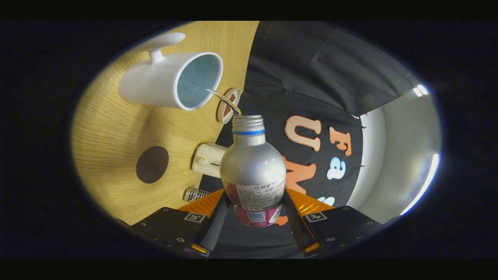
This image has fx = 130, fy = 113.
<question>How far off is the spot at 179,106 from whoever took this picture? No need to be exact.</question>
<answer>3 inches</answer>
<question>is the cup near 171,79 behind the coaster near 151,165 depth-wise</question>
<answer>No</answer>
<question>How far away does the bottle near 253,171 sit from the point where this was shot? No need to be exact.</question>
<answer>4 inches</answer>
<question>What's the camera depth reading for the spot at 320,171? No need to be exact.</question>
<answer>31 inches</answer>
